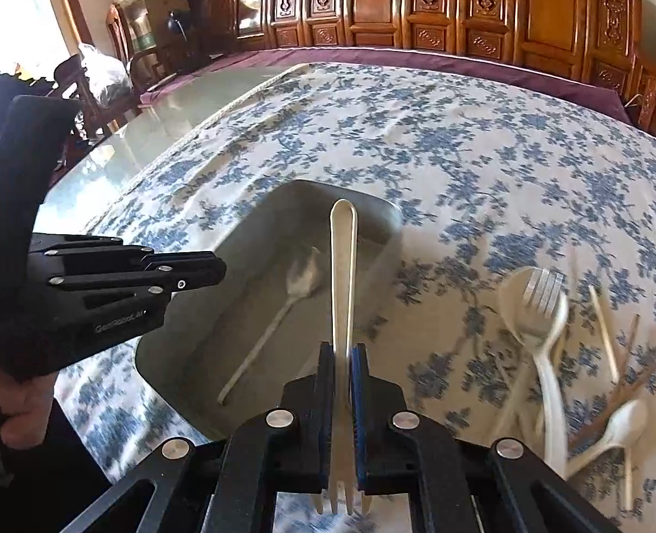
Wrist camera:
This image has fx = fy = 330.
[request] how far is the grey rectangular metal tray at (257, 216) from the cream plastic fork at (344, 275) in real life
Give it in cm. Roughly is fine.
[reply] Approximately 16 cm.
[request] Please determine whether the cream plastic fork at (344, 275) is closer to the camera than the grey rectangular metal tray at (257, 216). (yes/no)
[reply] Yes.
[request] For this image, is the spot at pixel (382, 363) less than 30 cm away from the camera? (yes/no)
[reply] Yes.
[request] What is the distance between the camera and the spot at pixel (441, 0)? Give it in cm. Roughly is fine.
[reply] Approximately 91 cm.
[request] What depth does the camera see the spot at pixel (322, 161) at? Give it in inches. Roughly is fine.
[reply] Approximately 16 in.
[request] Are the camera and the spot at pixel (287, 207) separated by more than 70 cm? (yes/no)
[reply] No.
